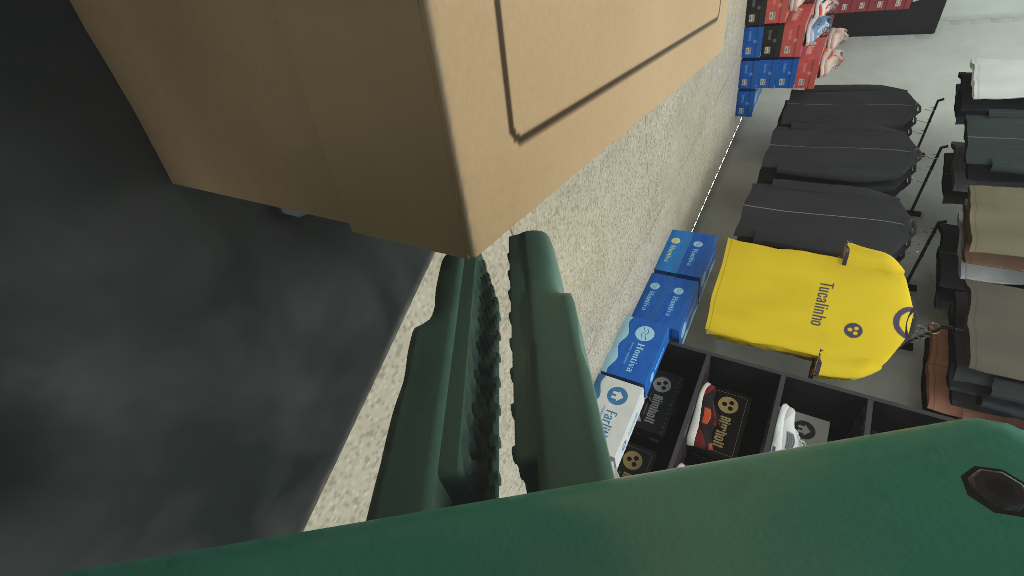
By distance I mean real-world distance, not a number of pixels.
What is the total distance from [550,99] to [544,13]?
0.01 meters

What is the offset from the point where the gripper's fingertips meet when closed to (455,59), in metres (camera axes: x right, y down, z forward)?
(-0.006, -0.020, -0.076)

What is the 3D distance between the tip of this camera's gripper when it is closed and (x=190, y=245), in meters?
0.10

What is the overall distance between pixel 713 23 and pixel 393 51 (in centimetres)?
17.6

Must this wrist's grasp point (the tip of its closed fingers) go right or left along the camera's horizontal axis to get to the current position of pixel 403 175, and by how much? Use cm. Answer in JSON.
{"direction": "left", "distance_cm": 1.7}

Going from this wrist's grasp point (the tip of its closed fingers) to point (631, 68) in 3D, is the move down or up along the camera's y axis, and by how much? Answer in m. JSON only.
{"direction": "up", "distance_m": 0.047}

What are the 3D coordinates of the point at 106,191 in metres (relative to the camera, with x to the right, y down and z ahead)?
(-0.112, -0.027, 0.129)

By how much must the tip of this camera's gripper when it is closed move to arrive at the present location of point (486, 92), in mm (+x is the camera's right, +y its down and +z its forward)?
(-2, -18, -68)

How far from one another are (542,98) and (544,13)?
0.01 m

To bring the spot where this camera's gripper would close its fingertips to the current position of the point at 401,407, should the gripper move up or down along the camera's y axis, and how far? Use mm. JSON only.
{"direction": "down", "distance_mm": 35}

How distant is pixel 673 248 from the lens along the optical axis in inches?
99.48

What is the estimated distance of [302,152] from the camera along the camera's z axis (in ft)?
0.33

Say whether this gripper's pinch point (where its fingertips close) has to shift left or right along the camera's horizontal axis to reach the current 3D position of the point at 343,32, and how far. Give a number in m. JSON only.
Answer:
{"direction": "left", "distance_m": 0.024}

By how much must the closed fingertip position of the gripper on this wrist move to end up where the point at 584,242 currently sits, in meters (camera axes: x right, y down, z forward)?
(0.247, -0.140, 1.431)

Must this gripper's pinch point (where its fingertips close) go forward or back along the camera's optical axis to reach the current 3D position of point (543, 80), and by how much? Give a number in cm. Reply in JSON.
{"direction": "back", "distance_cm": 5.4}

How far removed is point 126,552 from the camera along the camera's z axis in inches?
6.08

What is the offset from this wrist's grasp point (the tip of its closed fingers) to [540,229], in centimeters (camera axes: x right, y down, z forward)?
(8.1, -14.7, 114.3)

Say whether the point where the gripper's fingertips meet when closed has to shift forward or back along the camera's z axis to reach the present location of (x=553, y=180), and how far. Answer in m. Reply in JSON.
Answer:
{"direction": "back", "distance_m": 0.041}

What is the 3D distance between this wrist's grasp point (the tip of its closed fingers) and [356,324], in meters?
0.10

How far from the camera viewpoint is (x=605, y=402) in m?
1.94
